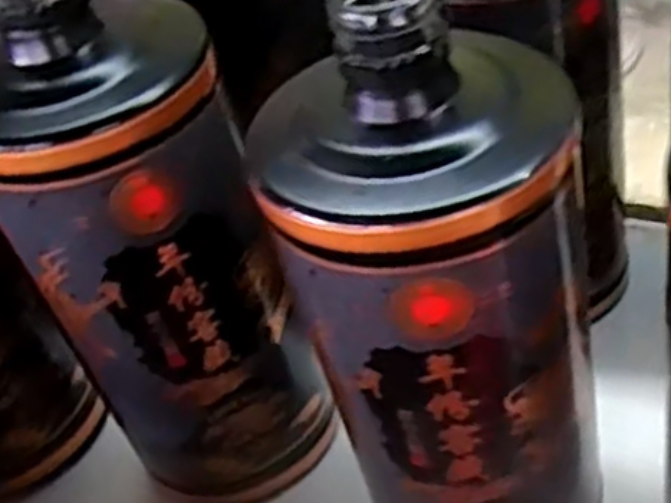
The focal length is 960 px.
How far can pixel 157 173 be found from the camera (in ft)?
0.91

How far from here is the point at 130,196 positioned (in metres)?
0.28

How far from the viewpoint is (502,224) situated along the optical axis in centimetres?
21.7

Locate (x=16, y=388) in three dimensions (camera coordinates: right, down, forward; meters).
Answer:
(-0.117, 0.053, 0.377)

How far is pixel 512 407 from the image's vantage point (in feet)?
0.81

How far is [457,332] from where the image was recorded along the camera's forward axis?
0.23m

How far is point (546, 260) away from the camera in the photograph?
236 mm

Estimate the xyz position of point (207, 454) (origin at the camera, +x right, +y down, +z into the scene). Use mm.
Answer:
(-44, 73, 345)

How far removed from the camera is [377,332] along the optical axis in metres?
0.23

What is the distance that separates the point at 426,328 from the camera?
0.23 metres

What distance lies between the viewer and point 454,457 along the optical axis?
257 mm

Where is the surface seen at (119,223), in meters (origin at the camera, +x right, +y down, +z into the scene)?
(-0.058, -0.007, 0.282)

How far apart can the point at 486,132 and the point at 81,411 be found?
24.6cm
